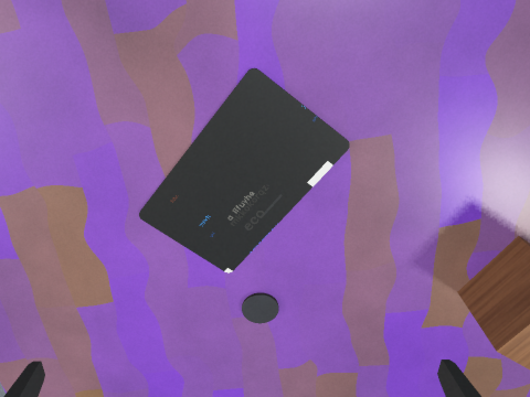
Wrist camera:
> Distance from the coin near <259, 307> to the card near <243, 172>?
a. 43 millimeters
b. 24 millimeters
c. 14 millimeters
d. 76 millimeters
d.
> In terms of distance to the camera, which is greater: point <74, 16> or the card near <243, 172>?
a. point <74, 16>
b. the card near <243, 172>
b.
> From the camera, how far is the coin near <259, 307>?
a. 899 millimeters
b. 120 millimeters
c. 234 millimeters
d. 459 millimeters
c.
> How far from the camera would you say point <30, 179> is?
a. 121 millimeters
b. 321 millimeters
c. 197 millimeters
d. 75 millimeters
c.
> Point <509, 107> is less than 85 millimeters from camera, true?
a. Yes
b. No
b.
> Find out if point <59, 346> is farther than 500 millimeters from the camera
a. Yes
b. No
b.
